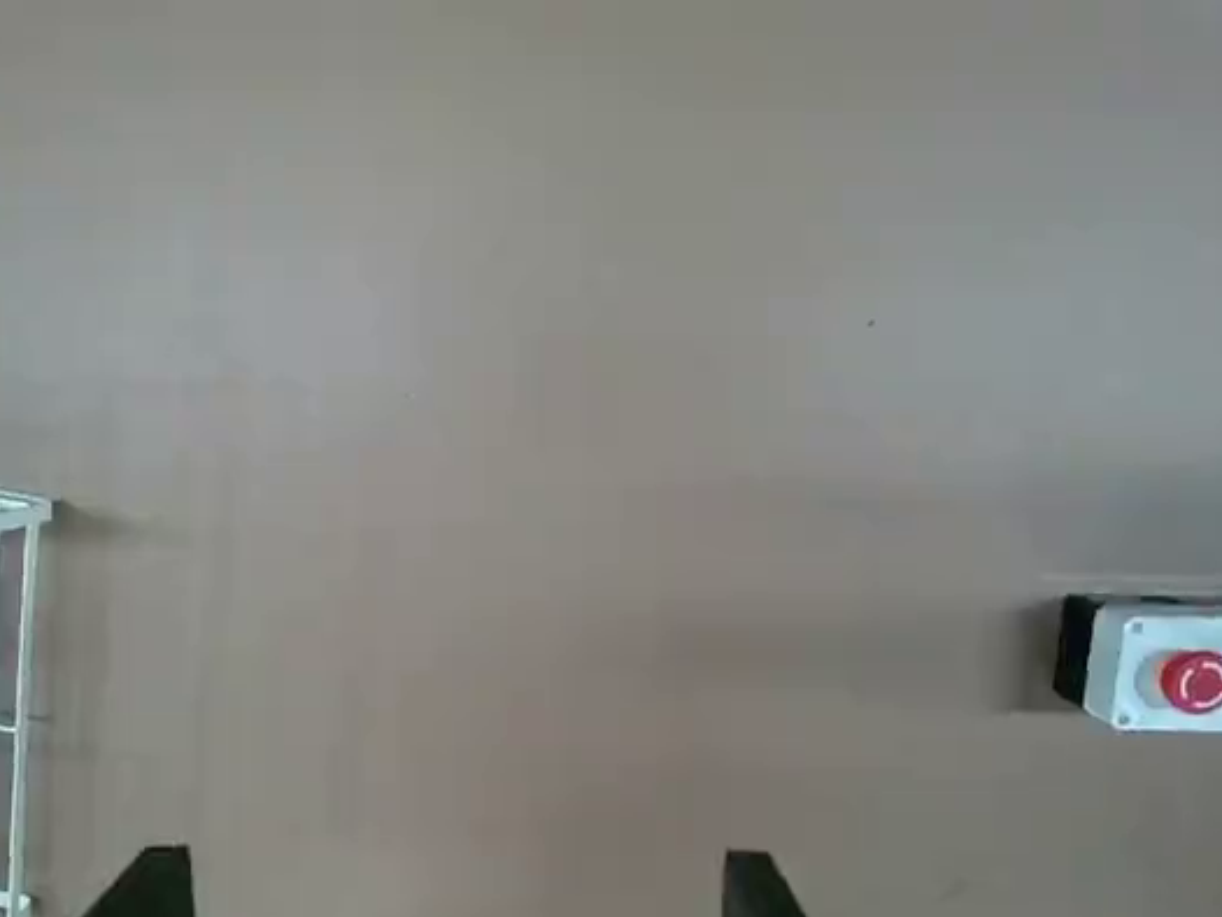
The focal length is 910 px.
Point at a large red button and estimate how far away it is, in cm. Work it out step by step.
Pixel: (1197, 680)
Edges: (1197, 652), (1197, 713)
Span in the image = 713 − 652 = 61 px
Real span ≈ 3.6 cm
Distance = focal length × real span ÷ span in the image = 910 × 3.6 ÷ 61 = 53.7 cm
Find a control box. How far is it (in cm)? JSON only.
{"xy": [1151, 664], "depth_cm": 53.4}
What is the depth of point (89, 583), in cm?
61.3
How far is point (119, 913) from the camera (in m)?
0.117
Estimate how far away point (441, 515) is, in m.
0.598
